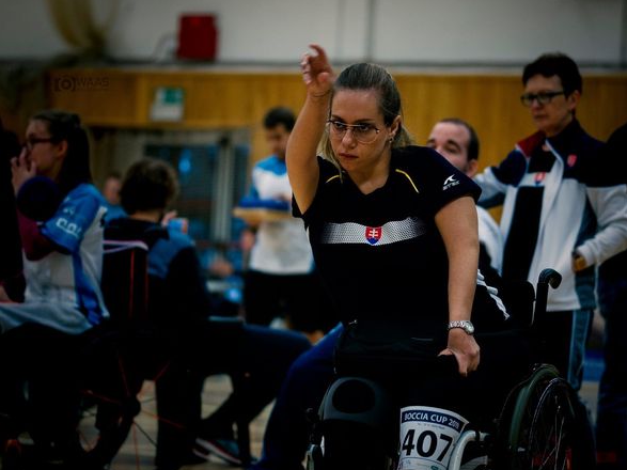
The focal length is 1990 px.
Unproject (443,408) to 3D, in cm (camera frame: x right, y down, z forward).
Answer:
(26, 34, 395)

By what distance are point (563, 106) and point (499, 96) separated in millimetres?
9795

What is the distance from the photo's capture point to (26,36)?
17.0 m

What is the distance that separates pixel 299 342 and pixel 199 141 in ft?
34.2

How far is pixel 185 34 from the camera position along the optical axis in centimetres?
1689

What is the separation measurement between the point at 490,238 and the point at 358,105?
8.86 feet

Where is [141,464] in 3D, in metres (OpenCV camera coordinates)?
(-0.62, 0.82, 7.13)

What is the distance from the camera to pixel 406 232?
419 cm

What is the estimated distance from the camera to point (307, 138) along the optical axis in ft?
13.7

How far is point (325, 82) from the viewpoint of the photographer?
4047 mm

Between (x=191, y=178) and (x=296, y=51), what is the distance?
1.62m

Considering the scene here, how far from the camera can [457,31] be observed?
52.4ft

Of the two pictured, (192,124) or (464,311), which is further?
(192,124)

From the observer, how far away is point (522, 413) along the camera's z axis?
3945mm

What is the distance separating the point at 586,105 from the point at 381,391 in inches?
461

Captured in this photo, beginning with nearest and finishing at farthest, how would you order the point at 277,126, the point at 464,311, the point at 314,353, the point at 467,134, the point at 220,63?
the point at 464,311 → the point at 314,353 → the point at 467,134 → the point at 277,126 → the point at 220,63

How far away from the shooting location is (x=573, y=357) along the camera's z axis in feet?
19.3

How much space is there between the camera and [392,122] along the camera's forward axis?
14.1ft

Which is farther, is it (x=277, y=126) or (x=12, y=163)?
(x=277, y=126)

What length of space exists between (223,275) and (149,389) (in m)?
8.26

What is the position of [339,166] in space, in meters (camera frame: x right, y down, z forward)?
(0.06, -0.15, 4.42)

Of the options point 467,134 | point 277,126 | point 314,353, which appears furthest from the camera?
point 277,126

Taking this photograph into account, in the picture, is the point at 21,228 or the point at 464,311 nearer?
the point at 464,311
